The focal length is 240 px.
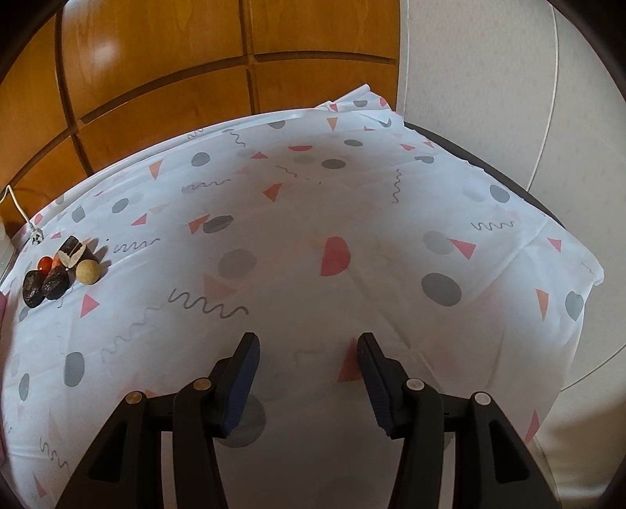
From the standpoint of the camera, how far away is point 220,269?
0.170m

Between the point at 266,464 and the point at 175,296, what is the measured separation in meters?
0.126

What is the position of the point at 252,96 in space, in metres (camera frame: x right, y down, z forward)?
(-0.112, -0.356, 0.380)

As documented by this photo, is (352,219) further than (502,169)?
No

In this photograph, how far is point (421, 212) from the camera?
20.8cm

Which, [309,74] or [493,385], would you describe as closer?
[493,385]

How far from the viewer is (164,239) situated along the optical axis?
20.1 centimetres

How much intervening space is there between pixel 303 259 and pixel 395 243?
0.240 ft

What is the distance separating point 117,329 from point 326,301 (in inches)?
6.13

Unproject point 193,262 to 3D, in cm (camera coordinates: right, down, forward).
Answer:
(-9.1, -0.9, 17.8)

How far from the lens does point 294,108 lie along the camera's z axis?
1.425 feet

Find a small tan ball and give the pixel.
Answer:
(87,271)

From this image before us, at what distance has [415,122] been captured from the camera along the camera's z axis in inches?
19.11

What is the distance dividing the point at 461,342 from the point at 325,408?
3.48 inches

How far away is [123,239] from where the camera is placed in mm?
211

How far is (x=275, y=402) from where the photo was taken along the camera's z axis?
0.346ft

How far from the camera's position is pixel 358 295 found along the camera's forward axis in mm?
149

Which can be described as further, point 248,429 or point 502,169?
point 502,169
